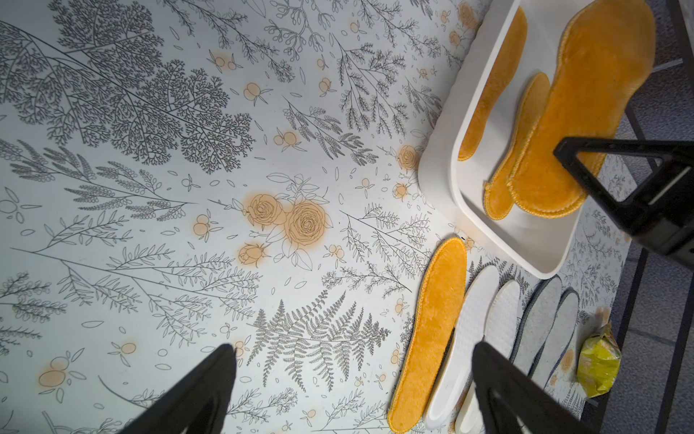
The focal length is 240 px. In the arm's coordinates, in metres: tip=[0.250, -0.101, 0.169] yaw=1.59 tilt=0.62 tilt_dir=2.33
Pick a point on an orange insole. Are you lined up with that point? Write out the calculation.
Orange insole: pixel (593, 105)
Where the gripper would land if lowered vertically: (274, 263)
Gap right in the image ≈ 0.236 m
Gap up in the image ≈ 0.127 m
Image right, in the arm's axes = (cos(yaw), sin(yaw)) = (cos(1.59), sin(1.59)) = (-0.019, 1.000)
Image up, in the arm's axes = (-sin(yaw), cos(yaw)) = (-1.000, -0.019)
Move = gap right · image right + gap up · image up = 0.236 · (-0.019, 1.000) + 0.127 · (-1.000, -0.019) = (-0.131, 0.234) m
Target = tip + move = (0.250, -0.101) + (-0.131, 0.234) = (0.119, 0.133) m
Distance to move = √((-0.131)² + 0.234²) = 0.268 m
Lined up (within 0.02 m)? 0.268 ≥ 0.02, so no
